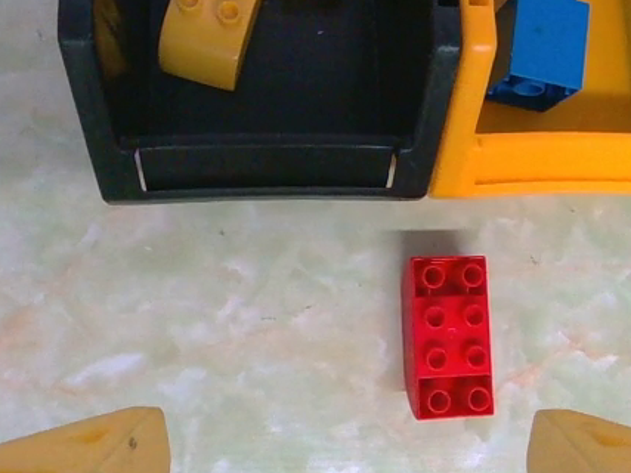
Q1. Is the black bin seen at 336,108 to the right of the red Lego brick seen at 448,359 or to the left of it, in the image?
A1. left

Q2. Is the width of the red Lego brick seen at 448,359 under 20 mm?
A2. No

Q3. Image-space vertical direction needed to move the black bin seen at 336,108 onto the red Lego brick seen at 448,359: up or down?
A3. down

